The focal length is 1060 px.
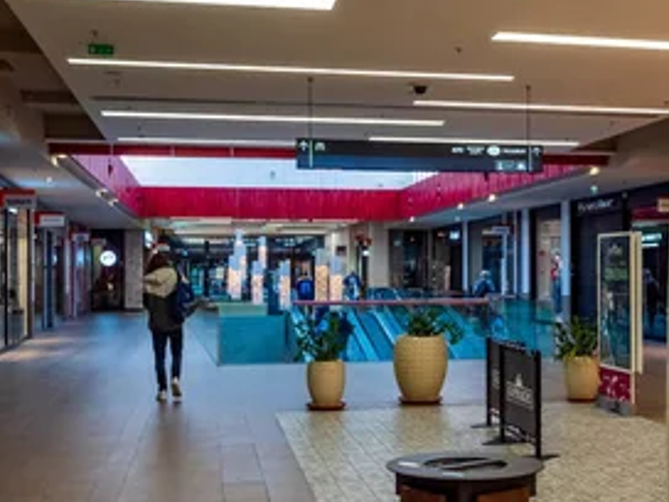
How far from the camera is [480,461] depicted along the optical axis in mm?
3709

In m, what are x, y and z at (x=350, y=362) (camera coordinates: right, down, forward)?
(0.27, 1.78, 17.02)

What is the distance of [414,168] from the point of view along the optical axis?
14.0 metres

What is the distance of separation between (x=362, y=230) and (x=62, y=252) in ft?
42.8

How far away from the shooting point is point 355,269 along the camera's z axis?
139 ft

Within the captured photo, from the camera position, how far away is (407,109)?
1322 centimetres

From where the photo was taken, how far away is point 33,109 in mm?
15274

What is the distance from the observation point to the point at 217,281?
55417 millimetres

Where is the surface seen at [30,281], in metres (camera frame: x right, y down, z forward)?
(-6.11, 0.64, 22.78)

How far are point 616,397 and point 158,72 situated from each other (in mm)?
5455

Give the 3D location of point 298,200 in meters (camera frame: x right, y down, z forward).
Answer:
(-0.99, -1.46, 31.47)

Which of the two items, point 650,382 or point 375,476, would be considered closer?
point 375,476

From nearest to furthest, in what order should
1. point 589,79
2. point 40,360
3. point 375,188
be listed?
point 589,79
point 40,360
point 375,188

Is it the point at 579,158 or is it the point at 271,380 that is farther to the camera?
the point at 579,158

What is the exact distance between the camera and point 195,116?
1391 centimetres

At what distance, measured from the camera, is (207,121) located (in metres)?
14.5

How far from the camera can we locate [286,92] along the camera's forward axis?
39.0 ft

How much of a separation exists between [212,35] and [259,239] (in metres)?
43.7

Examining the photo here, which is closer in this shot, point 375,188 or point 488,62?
point 488,62

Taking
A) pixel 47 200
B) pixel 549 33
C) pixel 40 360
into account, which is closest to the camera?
pixel 549 33

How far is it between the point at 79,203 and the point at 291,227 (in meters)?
15.7

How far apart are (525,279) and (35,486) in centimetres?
2241

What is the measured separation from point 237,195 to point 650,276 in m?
14.5
